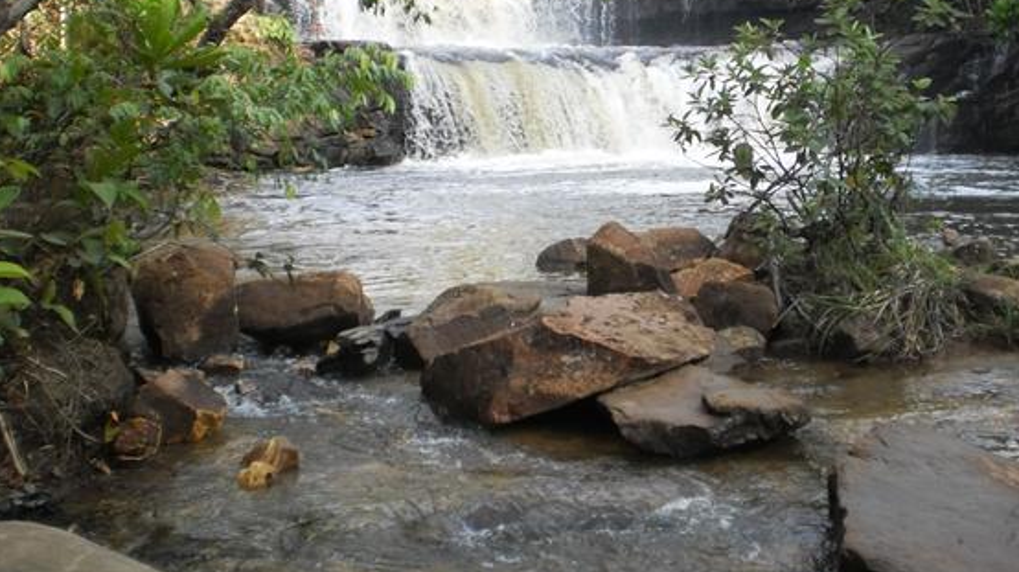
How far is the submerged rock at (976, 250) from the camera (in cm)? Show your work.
Edges: (949, 251), (996, 251)
Actual span: about 29.6 cm
Span in the image = 996 - 949 = 47 px
Focal length: about 1050 px
Distance = focal length * actual span / span in the image = 1050 * 29.6 / 47 = 661.3 cm
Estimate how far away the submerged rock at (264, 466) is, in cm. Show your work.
Edges: (237, 481), (296, 447)
Actual span: about 25.9 cm
Span in the image = sqrt((296 - 237)^2 + (481 - 447)^2) = 68 px
Distance = focal length * actual span / span in the image = 1050 * 25.9 / 68 = 399.9 cm
